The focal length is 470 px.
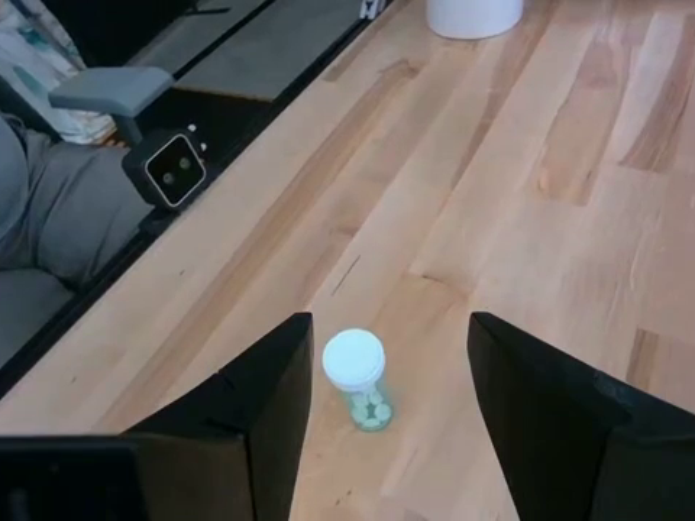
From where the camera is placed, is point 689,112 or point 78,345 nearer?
point 78,345

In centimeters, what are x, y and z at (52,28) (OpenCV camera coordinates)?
(-134.2, -106.0, 214.9)

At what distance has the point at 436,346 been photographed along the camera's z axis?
26.5cm

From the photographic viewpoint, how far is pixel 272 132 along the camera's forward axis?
42.9 cm

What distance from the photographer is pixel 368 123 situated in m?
0.414

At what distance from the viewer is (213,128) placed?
83.56 inches

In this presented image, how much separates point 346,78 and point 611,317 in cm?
33.2

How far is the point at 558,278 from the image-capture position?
27.9 centimetres

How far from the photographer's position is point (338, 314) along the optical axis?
290 mm

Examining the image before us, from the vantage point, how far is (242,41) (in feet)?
8.832

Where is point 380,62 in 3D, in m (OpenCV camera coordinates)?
(0.033, -0.201, 0.477)

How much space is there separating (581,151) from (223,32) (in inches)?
116.35

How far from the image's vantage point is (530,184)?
33.2 centimetres

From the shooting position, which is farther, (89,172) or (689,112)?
(89,172)

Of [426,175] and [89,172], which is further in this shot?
[89,172]

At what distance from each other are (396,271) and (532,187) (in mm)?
118

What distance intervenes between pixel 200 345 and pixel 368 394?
13.0 cm

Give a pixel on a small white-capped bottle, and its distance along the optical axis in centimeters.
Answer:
(358,378), 19.6 centimeters
